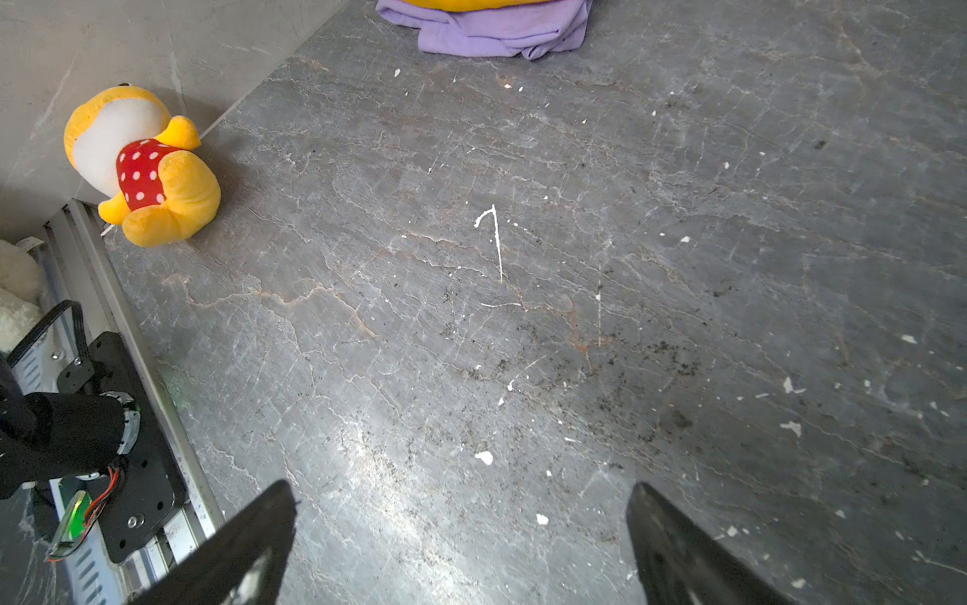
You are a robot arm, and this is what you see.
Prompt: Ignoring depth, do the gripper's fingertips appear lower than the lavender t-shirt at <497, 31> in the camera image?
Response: yes

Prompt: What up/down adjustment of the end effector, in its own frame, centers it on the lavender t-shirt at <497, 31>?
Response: 16.0 cm up

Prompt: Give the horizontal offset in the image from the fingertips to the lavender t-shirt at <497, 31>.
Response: 2.4 cm right

